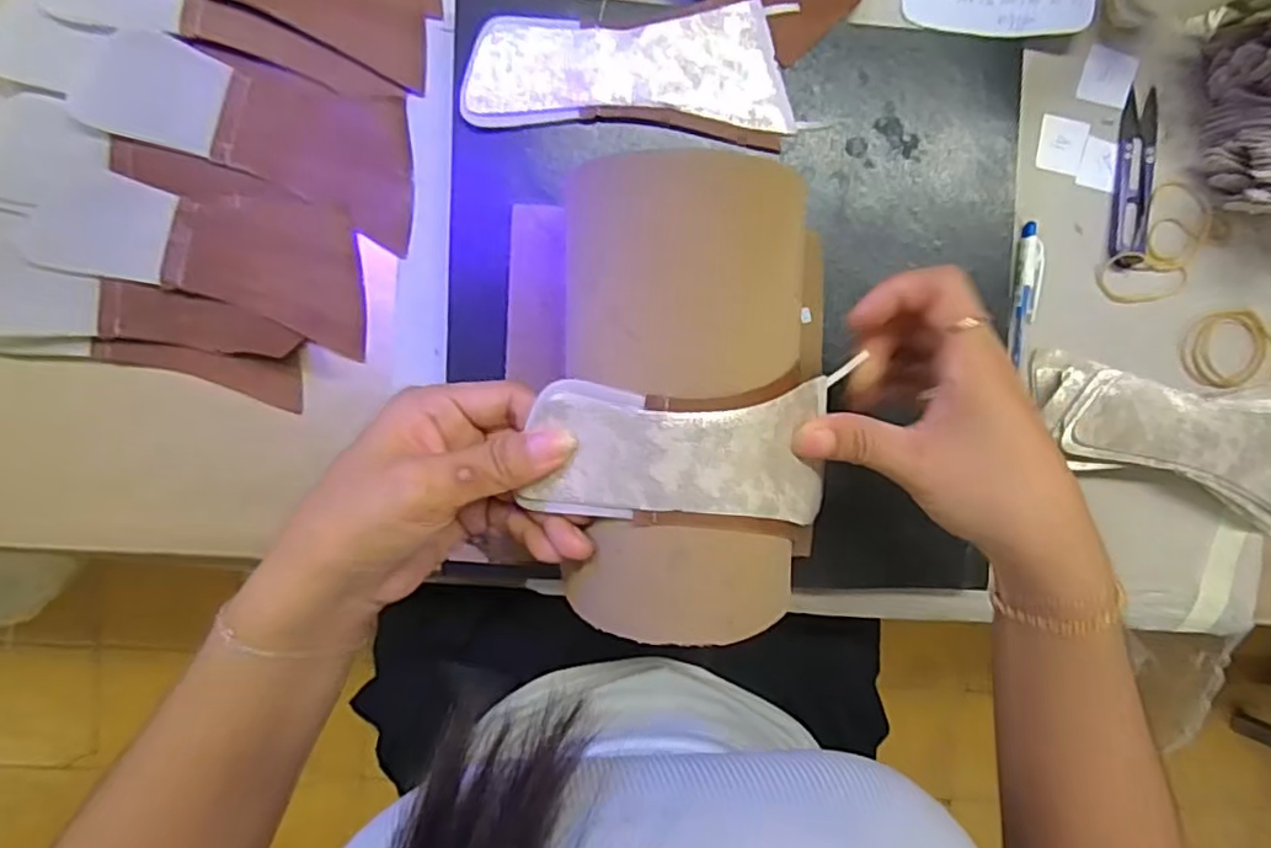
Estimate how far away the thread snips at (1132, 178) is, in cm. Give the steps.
Opposite edges: (1147, 91), (1130, 269)
Physical span ~ 10.4 cm
Span in pixels = sqrt((1147 - 1130)**2 + (269 - 91)**2) = 179 px
Focal length ~ 720 px
Depth = focal length * physical span / span in pixels = 720 * 10.4 / 179 = 41.8 cm
